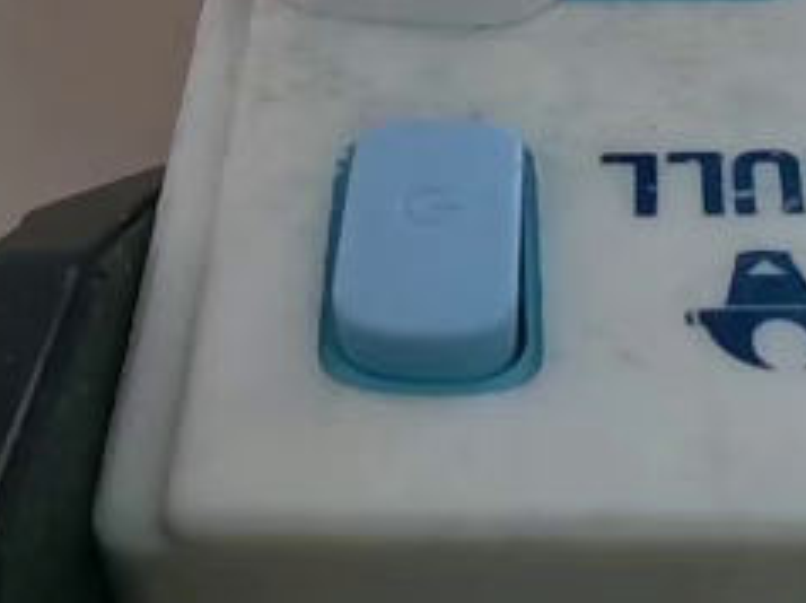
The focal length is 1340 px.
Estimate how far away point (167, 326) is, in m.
0.08
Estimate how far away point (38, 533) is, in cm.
6.5
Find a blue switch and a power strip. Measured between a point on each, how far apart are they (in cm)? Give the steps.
Blue switch: at (431, 259), depth ≈ 8.0 cm
Power strip: at (709, 309), depth ≈ 8.1 cm
Difference across the image ≈ 1.7 cm
Depth difference = 8.1 - 8.0 = 0.1 cm
Total distance = √(difference across the image² + depth difference²) = √(1.7² + 0.1²) = 1.7 cm
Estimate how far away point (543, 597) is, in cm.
7.4
